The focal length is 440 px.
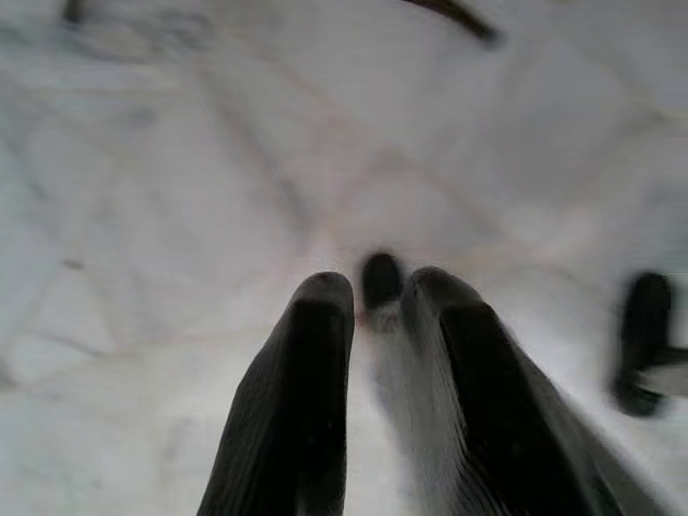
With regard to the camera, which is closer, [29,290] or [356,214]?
[356,214]

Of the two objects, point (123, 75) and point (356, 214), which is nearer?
point (356, 214)

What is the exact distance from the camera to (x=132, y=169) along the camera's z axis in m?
0.713

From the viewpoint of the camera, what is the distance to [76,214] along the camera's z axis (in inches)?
28.42

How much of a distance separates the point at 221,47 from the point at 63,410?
2.131ft

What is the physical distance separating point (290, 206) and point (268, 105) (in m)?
0.169

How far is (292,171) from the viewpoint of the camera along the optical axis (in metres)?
0.663

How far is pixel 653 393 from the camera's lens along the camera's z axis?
1.883 ft

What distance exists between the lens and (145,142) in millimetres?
711

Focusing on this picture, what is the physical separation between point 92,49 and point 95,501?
752mm

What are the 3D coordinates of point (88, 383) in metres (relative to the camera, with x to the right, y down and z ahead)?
(-0.423, 0.207, 0.716)

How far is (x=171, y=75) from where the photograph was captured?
71.1cm

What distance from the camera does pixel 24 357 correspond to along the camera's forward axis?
0.728 m

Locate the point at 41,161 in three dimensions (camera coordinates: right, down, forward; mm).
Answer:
(-510, -158, 730)

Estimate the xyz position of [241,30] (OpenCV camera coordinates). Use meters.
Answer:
(-0.170, -0.364, 0.704)

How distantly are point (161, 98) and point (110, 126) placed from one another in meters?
0.098

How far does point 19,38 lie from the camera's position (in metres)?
0.740

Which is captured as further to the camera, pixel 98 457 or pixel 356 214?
pixel 98 457

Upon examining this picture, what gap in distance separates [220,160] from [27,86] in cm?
36.3

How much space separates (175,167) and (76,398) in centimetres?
41.4

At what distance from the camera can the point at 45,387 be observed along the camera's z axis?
72.7 cm
